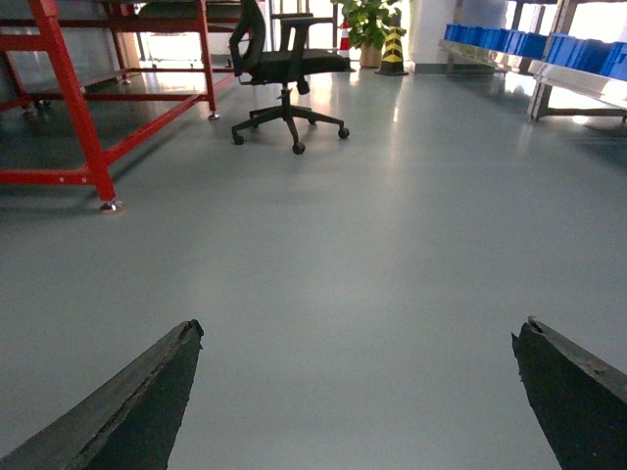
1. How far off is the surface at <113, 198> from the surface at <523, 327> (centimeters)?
approx. 159.1 cm
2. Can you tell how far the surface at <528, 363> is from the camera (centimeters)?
approx. 9.3 cm
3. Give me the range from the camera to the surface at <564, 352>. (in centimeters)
approx. 8.2 cm
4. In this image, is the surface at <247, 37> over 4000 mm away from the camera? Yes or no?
no
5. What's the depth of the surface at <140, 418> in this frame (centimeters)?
approx. 7.6 cm
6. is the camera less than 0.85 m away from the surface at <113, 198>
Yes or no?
no
